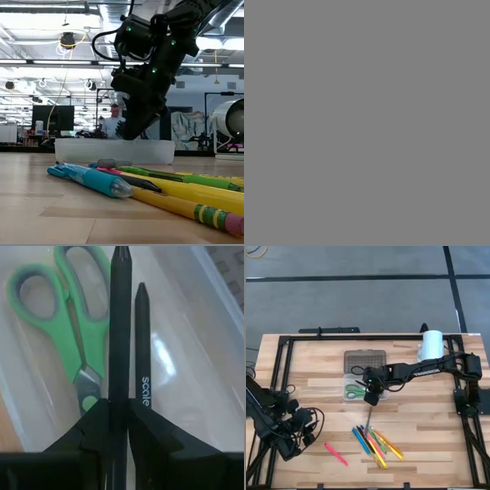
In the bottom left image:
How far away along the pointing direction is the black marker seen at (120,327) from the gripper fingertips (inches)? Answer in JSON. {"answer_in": 0.2}
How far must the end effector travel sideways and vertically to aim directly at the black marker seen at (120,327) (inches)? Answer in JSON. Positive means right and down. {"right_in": 0.0, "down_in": -1.5}
